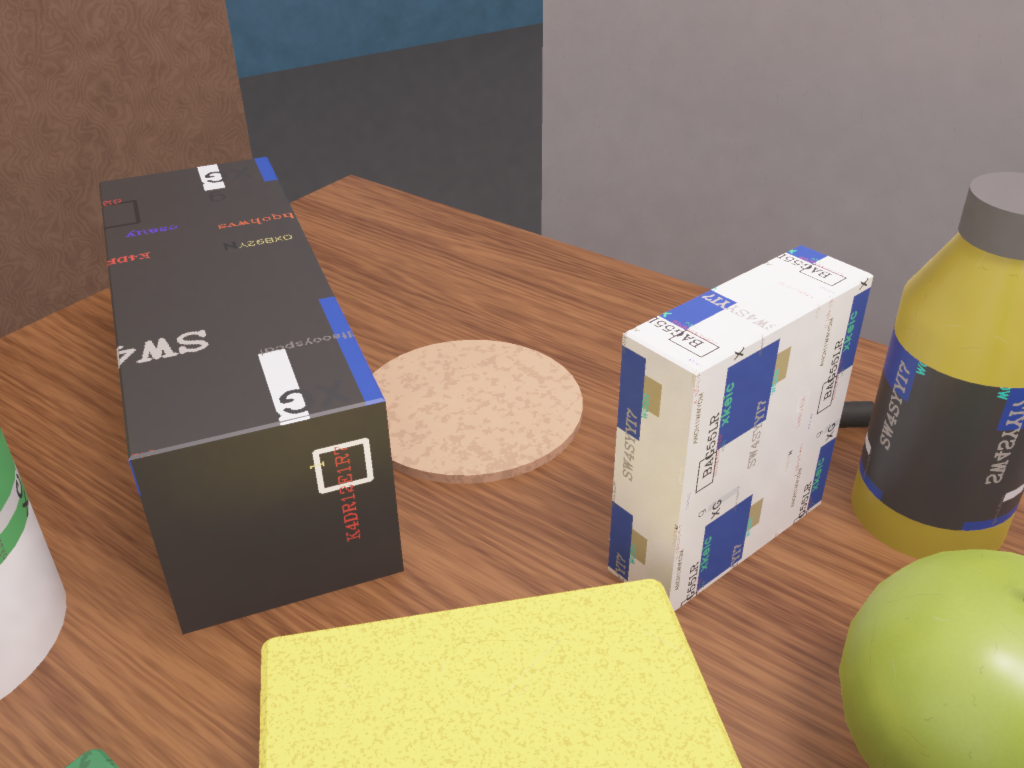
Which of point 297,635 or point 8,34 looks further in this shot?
point 8,34

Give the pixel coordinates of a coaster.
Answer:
(477, 410)

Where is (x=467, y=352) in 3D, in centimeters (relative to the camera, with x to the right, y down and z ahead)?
(-1.9, -1.3, 41.4)

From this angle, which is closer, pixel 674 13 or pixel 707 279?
pixel 674 13

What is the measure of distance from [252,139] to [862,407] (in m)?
2.134

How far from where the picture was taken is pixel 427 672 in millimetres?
250

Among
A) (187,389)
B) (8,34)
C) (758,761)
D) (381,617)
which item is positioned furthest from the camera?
(8,34)

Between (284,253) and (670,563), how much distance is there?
0.174m

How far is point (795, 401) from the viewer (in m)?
0.290

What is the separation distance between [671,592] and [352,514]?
9.9cm

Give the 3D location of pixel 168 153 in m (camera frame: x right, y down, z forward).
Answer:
(-0.212, -0.142, 0.597)

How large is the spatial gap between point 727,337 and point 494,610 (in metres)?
0.098

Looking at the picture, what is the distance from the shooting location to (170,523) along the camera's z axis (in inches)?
10.65

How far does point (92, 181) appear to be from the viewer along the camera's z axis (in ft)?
1.844

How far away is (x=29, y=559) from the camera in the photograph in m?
0.279

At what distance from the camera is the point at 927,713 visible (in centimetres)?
21.4

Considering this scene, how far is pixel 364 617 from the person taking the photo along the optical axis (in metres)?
0.300

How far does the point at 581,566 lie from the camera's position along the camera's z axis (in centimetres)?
31.7
